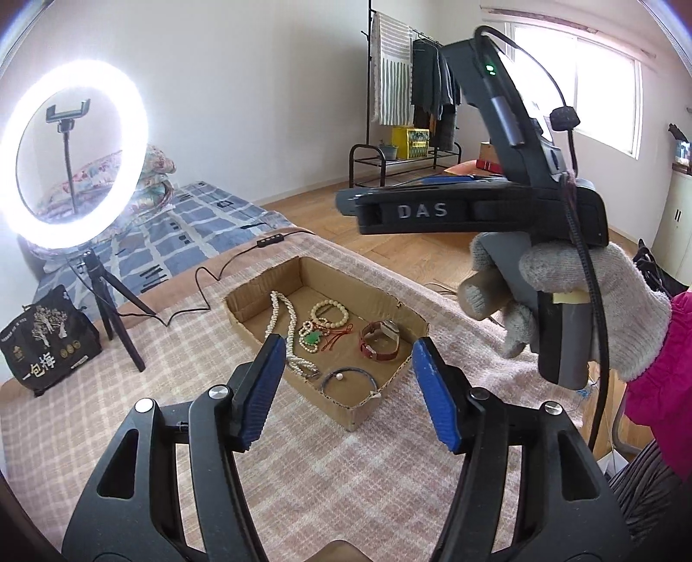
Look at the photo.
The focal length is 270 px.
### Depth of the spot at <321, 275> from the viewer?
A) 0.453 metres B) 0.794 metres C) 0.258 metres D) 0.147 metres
A) 0.453 metres

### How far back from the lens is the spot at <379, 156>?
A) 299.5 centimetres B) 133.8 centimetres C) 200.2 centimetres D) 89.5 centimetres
C) 200.2 centimetres

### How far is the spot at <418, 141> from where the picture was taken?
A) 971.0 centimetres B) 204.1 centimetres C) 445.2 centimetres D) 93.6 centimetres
B) 204.1 centimetres

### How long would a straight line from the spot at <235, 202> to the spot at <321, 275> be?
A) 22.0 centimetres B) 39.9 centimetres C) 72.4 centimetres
C) 72.4 centimetres

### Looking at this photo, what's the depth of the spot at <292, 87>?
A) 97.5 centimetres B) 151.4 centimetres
B) 151.4 centimetres

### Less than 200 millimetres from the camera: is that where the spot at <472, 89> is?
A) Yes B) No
A) Yes

